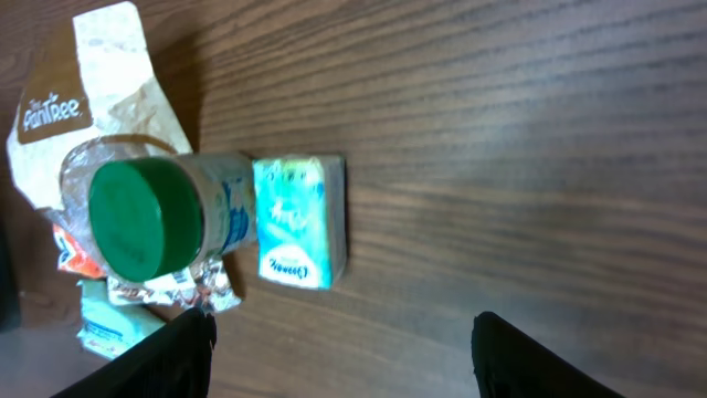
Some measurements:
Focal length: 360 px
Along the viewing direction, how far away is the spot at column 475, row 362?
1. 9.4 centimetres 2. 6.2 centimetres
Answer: 1
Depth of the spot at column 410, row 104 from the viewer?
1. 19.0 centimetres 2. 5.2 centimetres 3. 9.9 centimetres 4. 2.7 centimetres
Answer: 1
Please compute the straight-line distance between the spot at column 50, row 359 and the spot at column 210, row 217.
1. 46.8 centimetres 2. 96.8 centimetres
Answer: 1
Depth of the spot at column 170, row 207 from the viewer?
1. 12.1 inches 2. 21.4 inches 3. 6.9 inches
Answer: 3
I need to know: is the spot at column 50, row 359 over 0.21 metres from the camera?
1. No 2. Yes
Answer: 2
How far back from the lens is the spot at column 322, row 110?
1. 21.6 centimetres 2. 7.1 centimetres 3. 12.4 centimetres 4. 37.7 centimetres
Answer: 1
